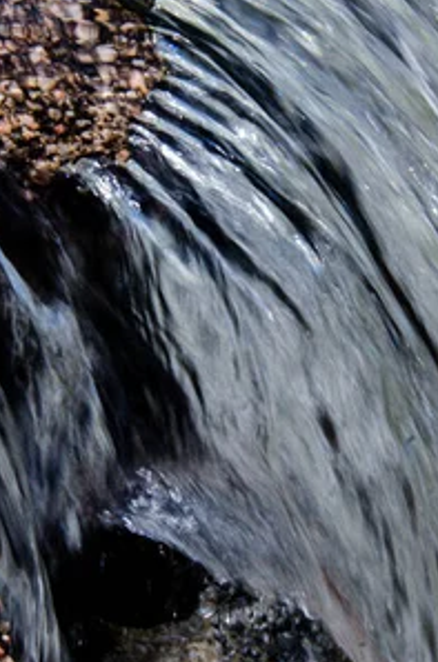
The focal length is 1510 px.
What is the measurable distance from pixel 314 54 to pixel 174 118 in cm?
37

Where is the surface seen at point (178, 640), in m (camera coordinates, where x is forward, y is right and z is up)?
(3.23, -0.09, -0.66)

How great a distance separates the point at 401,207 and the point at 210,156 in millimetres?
428

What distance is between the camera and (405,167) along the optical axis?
128 inches

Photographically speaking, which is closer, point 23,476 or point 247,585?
point 23,476

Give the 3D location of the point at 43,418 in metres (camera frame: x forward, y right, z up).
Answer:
(2.86, -0.33, -0.17)

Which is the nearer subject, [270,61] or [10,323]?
[10,323]

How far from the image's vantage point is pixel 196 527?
327 cm

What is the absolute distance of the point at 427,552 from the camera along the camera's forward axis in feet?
10.6

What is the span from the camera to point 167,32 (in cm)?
323

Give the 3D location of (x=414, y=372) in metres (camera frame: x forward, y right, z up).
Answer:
(3.25, 0.42, -0.09)

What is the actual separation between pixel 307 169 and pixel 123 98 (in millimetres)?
441

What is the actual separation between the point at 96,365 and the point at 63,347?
4.6 inches

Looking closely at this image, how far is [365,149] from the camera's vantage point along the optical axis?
3253 mm

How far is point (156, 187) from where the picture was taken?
3107mm

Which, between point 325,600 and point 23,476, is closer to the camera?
point 23,476

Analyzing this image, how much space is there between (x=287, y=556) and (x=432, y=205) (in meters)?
0.83

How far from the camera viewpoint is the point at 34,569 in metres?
2.58

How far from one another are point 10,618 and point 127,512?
82cm

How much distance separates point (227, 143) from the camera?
3.22 m

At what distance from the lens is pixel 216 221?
3195mm
